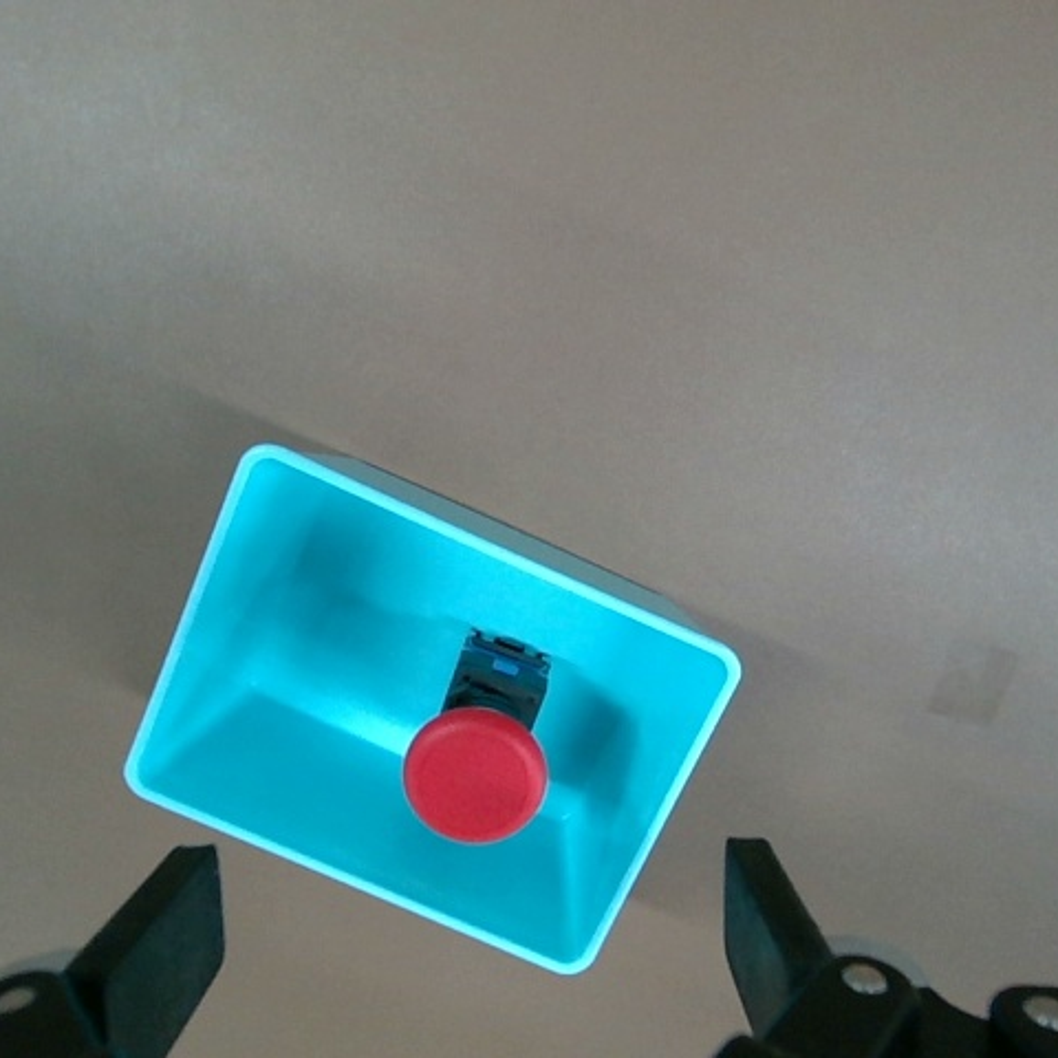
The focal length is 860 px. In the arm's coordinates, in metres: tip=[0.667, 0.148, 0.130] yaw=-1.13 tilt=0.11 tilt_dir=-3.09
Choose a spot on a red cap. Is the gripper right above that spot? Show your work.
Red cap: at (474, 776)
Spot straight below the gripper: (502, 727)
Error right in the picture ≈ -0.008 m
Error up in the picture ≈ -0.013 m
Picture right, in the arm's axes = (cos(yaw), sin(yaw)) = (cos(-1.13), sin(-1.13)) = (0.427, -0.904)
Picture up, in the arm's axes = (-sin(yaw), cos(yaw)) = (0.904, 0.427)
Move = error right · picture right + error up · picture up = -0.008 · (0.427, -0.904) + (-0.013) · (0.904, 0.427) = (-0.015, 0.002) m
Goal = tip + move = (0.667, 0.148) + (-0.015, 0.002) = (0.652, 0.150) m
Distance to move = √((-0.015)² + 0.002²) = 0.015 m
Lined up (within 0.02 m)? 0.015 < 0.02, so yes
